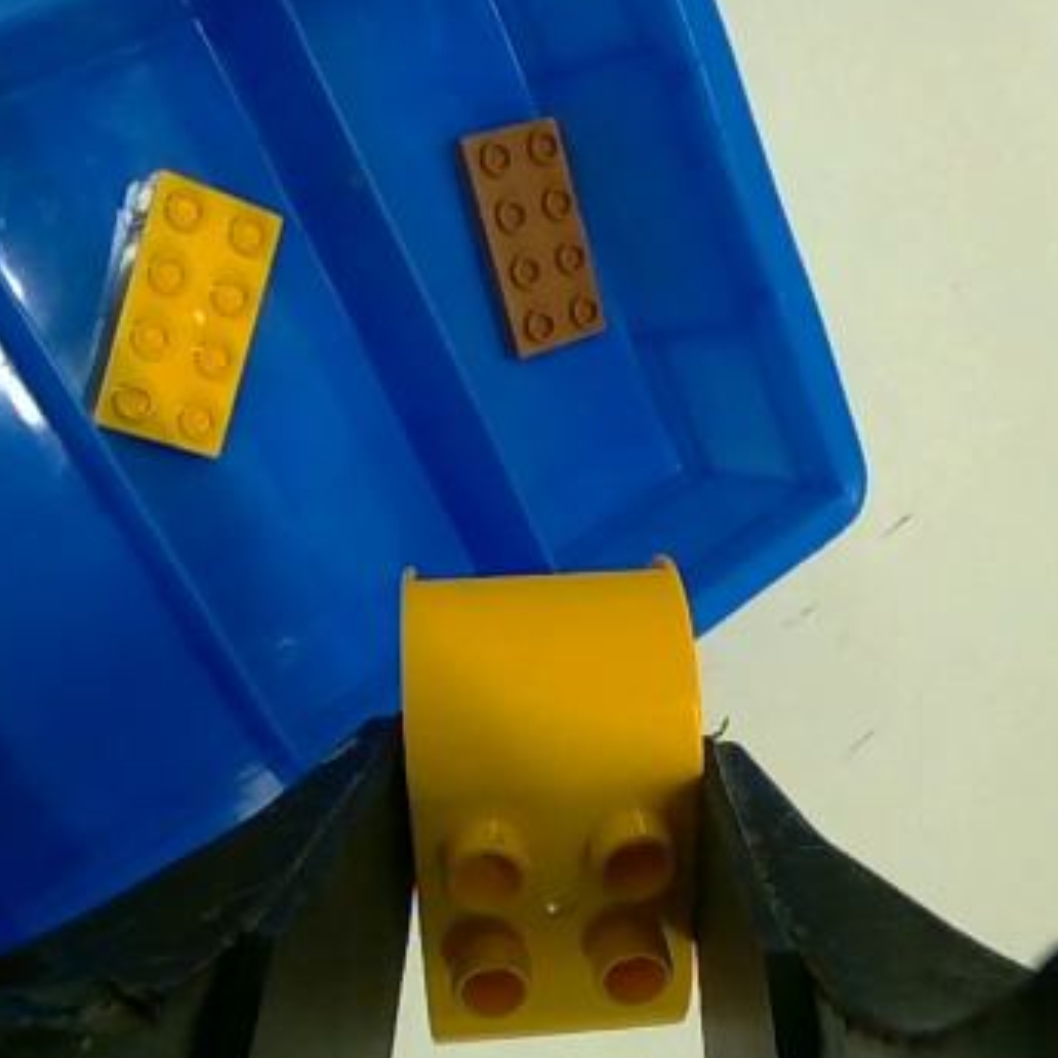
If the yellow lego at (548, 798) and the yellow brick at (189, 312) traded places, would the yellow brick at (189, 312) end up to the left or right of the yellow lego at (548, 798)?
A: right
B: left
A

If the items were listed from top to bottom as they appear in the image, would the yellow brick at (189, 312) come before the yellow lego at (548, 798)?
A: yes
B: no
A

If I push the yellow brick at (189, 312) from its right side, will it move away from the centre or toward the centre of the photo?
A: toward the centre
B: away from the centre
B

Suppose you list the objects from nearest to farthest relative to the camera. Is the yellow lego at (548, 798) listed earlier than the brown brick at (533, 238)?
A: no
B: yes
B

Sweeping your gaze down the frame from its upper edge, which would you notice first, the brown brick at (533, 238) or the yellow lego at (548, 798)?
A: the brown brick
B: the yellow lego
A

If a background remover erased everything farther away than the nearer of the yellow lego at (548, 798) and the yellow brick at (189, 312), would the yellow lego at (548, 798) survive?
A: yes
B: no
A

